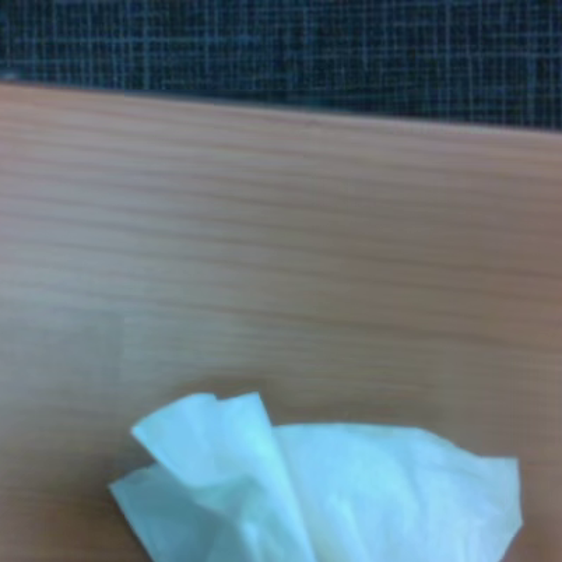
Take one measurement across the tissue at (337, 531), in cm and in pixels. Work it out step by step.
Actual span ≈ 6.1 cm
Endpoints: (134, 531), (516, 531)
Apparent span = 516 − 134 = 382 px
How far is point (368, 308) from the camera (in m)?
0.147
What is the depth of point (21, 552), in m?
0.145
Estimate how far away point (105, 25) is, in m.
0.599
